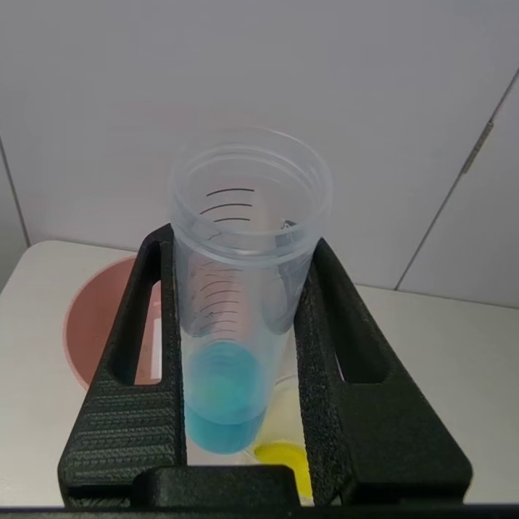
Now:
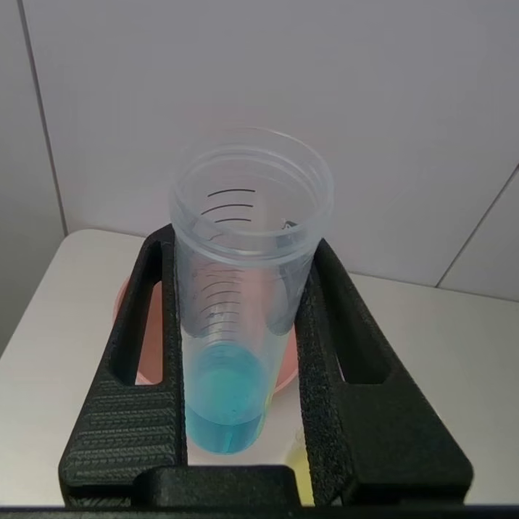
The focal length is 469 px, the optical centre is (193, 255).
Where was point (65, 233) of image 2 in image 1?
[27, 243]
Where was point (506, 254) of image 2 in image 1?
[460, 256]
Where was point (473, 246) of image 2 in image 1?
[427, 248]
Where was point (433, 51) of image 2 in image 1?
[371, 59]
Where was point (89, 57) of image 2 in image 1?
[38, 69]
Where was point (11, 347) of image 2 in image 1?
out of view
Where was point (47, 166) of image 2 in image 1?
[5, 177]
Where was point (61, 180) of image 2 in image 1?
[19, 191]
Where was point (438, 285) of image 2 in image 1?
[396, 287]
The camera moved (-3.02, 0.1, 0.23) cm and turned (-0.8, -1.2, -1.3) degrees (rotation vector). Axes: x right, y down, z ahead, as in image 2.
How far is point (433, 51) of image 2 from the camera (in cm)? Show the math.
Same point in image 1: (371, 59)
Lens distortion: small
Without the rotation = (371, 59) rotated by (0.8, 1.2, 1.3) degrees = (388, 54)
Disparity in x = 388 − 433 = -45 px
Pixels from centre = 388 − 193 = 195 px
Depth = (focal length × move right − pixels from centre × move ahead) / disparity = (469 × (-3.02) − 195 × 0.23) / (-45) = (-1416.38 − 44.85) / (-45) = -1461.23 / (-45) = 32.5 cm
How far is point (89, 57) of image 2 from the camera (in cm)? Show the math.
Same point in image 1: (38, 69)
Lens distortion: small
Without the rotation = (38, 69) rotated by (0.8, 1.2, 1.3) degrees = (52, 59)
Disparity in x = 52 − 89 = -37 px
Pixels from centre = 52 − 193 = -141 px
Depth = (focal length × move right − pixels from centre × move ahead) / disparity = (469 × (-3.02) − (-141) × 0.23) / (-37) = (-1416.38 − (-32.43)) / (-37) = -1383.95 / (-37) = 37.4 cm
